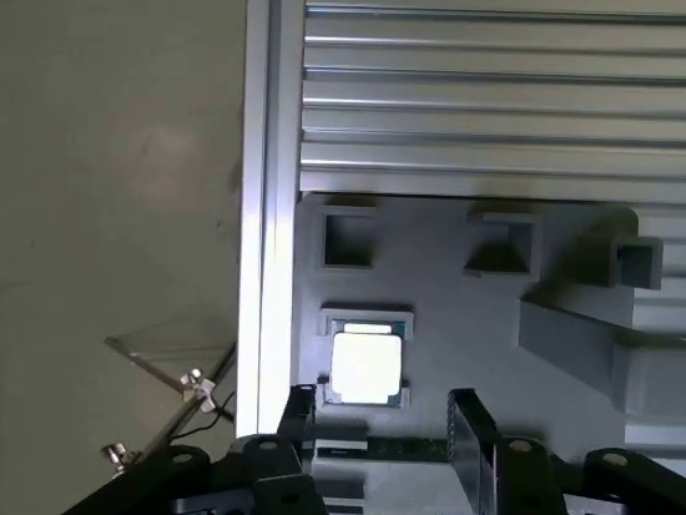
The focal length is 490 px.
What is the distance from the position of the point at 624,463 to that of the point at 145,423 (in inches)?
48.21

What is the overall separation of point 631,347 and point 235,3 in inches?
47.23

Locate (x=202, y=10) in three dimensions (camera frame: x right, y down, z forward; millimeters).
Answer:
(-330, -580, 1138)

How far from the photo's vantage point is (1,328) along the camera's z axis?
3.753 feet

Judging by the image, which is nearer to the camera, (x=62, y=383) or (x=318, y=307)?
(x=318, y=307)

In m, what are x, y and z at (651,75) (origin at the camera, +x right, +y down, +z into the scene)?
(0.196, -0.116, 0.316)

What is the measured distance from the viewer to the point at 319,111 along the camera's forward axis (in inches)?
12.25

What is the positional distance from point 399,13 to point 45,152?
1120 millimetres

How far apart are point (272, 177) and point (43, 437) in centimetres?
118.2

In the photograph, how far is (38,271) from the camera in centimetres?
114.2

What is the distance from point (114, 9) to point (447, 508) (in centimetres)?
126.7

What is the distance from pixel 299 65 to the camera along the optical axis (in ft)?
1.007

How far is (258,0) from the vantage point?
0.301m

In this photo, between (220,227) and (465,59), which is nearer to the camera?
(465,59)

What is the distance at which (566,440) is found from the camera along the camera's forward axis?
0.314 meters

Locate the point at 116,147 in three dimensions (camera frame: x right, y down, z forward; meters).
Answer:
(-0.536, -0.260, 1.141)

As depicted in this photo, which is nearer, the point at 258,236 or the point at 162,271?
the point at 258,236

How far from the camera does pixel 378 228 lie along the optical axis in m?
0.306

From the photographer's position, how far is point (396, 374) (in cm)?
29.5

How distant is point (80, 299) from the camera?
3.748ft

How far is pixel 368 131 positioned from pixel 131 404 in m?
1.072
